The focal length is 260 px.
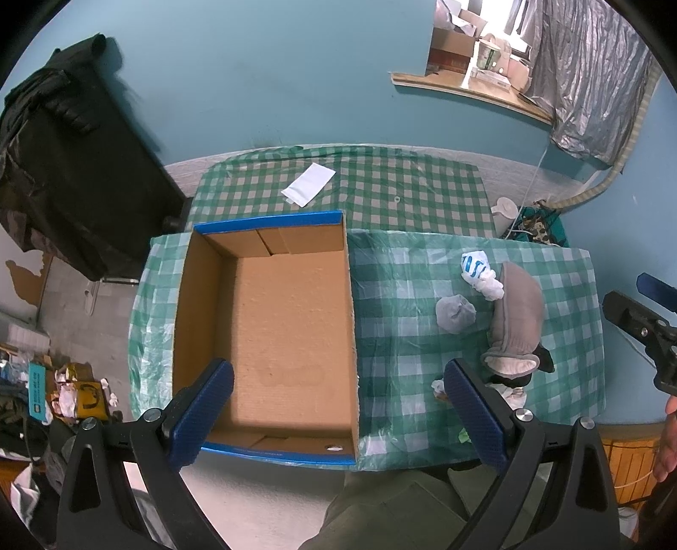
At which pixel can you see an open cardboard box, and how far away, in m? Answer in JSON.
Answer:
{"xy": [280, 321], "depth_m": 0.393}

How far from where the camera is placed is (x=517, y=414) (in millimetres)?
63

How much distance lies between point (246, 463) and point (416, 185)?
42.26 inches

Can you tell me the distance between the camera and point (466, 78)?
2.068 feet

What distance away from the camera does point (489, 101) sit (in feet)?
2.02

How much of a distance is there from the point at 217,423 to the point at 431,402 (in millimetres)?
332

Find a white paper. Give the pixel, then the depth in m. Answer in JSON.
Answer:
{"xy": [308, 184], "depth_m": 0.915}

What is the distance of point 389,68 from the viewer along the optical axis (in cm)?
59.9

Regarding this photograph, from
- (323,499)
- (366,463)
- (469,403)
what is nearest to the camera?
(469,403)

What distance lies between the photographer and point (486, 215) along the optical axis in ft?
2.73

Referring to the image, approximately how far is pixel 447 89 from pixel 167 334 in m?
0.98

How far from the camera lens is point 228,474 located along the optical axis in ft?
1.72

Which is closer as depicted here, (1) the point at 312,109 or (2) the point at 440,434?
(2) the point at 440,434

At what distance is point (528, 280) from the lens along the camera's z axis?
375mm

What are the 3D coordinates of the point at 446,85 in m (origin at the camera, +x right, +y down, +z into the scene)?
(0.337, -0.598, 0.606)

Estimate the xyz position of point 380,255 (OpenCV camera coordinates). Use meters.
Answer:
(0.069, -0.032, 0.430)

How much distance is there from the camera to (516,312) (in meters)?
0.33

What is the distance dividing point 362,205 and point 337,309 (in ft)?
1.84

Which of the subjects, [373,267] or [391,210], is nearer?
[373,267]

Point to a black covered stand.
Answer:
(80, 168)
